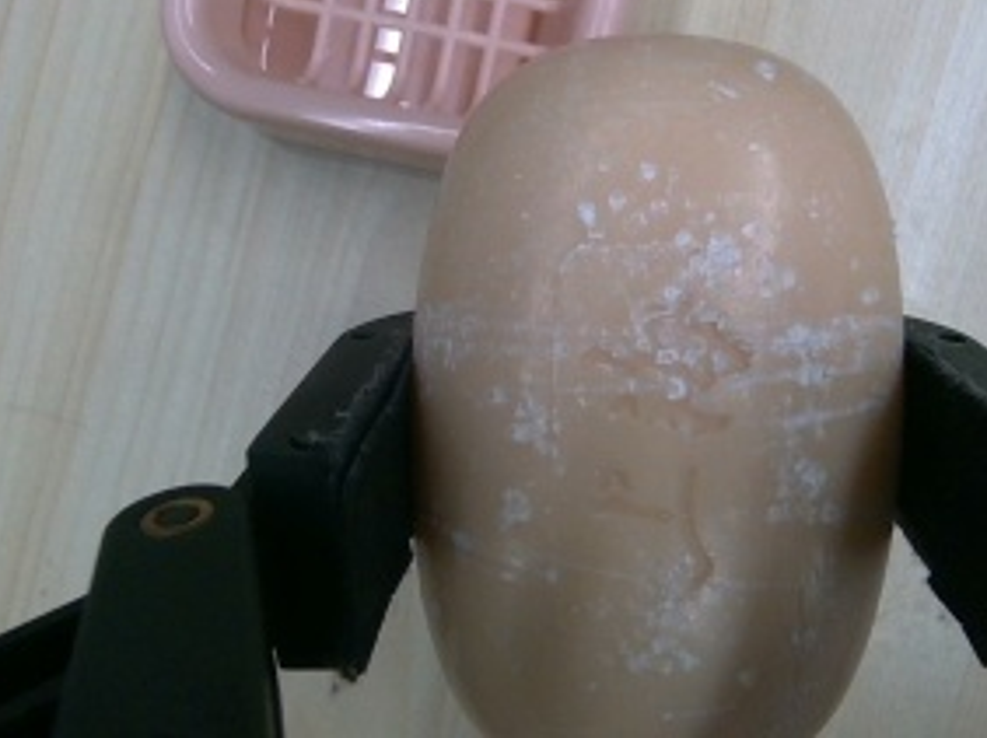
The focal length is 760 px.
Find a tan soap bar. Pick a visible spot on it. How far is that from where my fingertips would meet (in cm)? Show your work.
Where the fingertips would meet: at (646, 369), depth ≈ 11.4 cm
Tan soap bar: at (656, 372), depth ≈ 7.3 cm
Forward = object depth − fingertip depth = 7.3 − 11.4 = -4.1 cm
Right of the fingertips ≈ -0.2 cm
Down from the fingertips ≈ -0.2 cm
Straight-line distance = √(forward² + right² + down²) = √((-4.1)² + (-0.2)² + (-0.2)²) = 4.1 cm
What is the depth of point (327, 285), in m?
0.173
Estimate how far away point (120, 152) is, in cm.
17.3
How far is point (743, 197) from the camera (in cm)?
7.4
